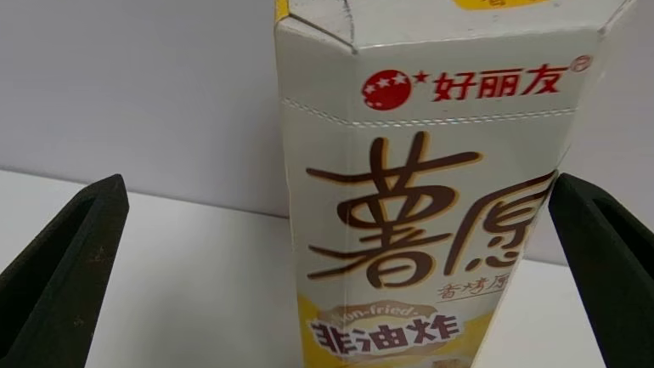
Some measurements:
<question>Let me know the depth of pixel column 143, row 75. Give it in centimetres.</question>
<answer>26.7 centimetres.</answer>
<question>Is the carton @ column 420, row 246 less than 17 centimetres away from where the picture was taken? Write 1 for yes and 0 for no.</question>
<answer>1</answer>
<question>whats closer to the camera pixel column 160, row 331 or pixel column 642, row 70</question>
<answer>Pixel column 642, row 70.</answer>
<question>Report the depth value at pixel column 312, row 351. Give it in centimetres.</question>
<answer>16.0 centimetres.</answer>
<question>Which is closer to the camera if you compare pixel column 515, row 166 and pixel column 27, row 17?</question>
<answer>Pixel column 515, row 166.</answer>
<question>What's the distance from my viewpoint to pixel column 183, row 92 (centimetres)?</question>
<answer>27.1 centimetres.</answer>
